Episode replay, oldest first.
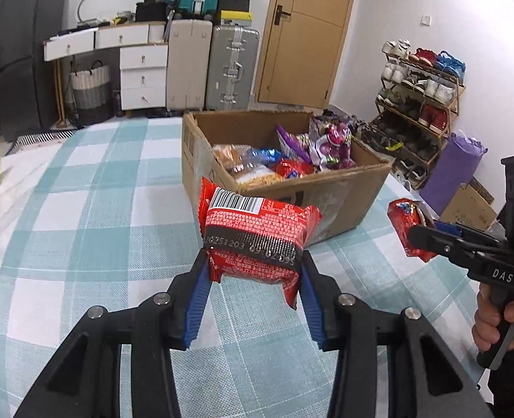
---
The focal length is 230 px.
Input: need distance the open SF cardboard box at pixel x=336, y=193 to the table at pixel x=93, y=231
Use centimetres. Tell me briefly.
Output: Close to 31.2cm.
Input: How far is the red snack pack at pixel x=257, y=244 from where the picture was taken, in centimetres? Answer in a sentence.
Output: The red snack pack at pixel x=257, y=244 sits about 11.4cm away.
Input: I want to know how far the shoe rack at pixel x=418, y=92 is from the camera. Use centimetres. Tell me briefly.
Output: About 152.1cm.
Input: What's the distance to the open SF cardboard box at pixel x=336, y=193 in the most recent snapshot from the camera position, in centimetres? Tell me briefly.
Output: Somewhere near 24.6cm.
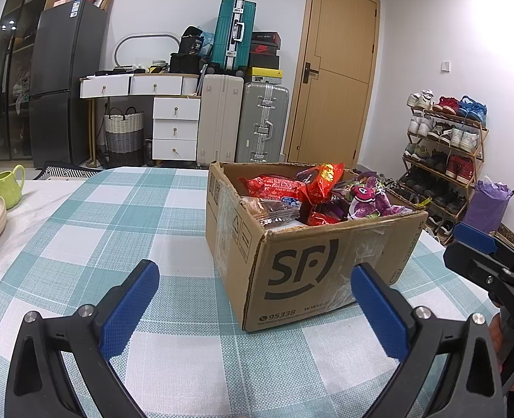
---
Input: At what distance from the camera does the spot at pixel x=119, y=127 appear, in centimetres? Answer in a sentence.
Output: Its depth is about 166.1cm.
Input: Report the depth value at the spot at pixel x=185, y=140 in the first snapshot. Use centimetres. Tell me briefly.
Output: Approximately 28.8cm.
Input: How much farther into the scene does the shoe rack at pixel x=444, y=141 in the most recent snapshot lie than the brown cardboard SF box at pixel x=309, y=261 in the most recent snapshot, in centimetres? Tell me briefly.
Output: About 132.5cm further away.
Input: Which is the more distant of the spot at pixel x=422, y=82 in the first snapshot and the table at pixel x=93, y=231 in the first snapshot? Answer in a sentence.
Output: The spot at pixel x=422, y=82 in the first snapshot is further.
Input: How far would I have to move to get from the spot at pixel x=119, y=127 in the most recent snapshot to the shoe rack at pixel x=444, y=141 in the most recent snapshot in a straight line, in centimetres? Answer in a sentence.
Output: My estimate is 290.2cm.
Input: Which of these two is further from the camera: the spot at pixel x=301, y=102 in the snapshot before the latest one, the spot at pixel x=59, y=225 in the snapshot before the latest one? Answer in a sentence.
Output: That's the spot at pixel x=301, y=102 in the snapshot before the latest one.
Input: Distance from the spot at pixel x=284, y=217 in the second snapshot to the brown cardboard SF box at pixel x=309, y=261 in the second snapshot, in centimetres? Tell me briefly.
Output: Roughly 6.9cm in a straight line.
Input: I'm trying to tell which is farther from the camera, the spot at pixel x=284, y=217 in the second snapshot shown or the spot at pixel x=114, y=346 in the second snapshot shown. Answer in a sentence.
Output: The spot at pixel x=284, y=217 in the second snapshot shown is the farther one.
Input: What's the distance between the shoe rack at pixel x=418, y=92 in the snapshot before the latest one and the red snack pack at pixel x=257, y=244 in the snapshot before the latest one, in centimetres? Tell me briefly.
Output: ~231.0cm
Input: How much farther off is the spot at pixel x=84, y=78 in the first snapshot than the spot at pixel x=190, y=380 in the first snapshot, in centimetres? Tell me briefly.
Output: Roughly 109.1cm.
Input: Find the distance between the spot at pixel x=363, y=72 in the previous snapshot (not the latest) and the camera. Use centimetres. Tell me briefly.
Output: Roughly 232.8cm.
